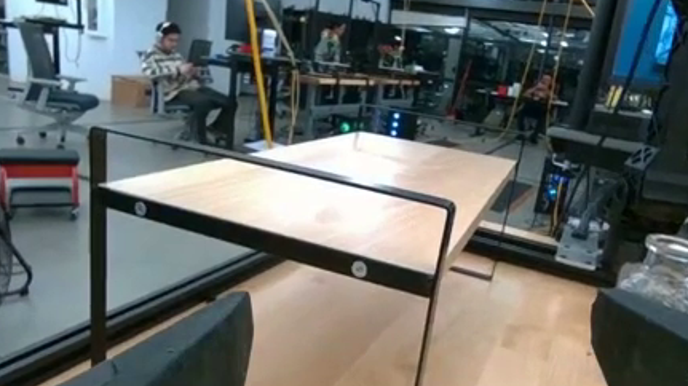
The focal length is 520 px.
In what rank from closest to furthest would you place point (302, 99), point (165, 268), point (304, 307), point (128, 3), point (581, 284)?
1. point (304, 307)
2. point (581, 284)
3. point (165, 268)
4. point (302, 99)
5. point (128, 3)

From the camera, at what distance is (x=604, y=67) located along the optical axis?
0.978 meters

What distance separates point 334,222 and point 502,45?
163.62 inches

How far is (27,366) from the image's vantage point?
0.331m

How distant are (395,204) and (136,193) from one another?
14.7 centimetres

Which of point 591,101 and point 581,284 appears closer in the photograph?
point 581,284

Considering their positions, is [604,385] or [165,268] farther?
[165,268]

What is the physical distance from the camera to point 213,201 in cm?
28.8

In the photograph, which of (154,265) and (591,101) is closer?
(591,101)

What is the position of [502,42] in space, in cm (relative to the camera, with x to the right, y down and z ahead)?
(125.0, -118.8, 405.8)

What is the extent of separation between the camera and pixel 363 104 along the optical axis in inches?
163.71

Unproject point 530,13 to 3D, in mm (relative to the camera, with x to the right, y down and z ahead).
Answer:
(1459, -1399, 4002)

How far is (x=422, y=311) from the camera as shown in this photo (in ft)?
1.657

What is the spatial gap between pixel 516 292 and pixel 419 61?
3.858 metres

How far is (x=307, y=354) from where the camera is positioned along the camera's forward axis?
0.409 m

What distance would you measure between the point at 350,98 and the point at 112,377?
434.2 centimetres

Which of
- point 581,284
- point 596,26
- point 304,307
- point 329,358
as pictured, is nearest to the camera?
point 329,358

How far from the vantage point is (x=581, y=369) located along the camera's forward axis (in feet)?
1.416

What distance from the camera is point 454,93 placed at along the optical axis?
163.31 inches

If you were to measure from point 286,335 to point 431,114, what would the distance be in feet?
12.682

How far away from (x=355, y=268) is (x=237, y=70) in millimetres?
3644

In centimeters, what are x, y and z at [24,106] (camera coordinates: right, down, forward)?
(-217.4, -59.1, 363.6)

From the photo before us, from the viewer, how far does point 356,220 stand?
283 millimetres
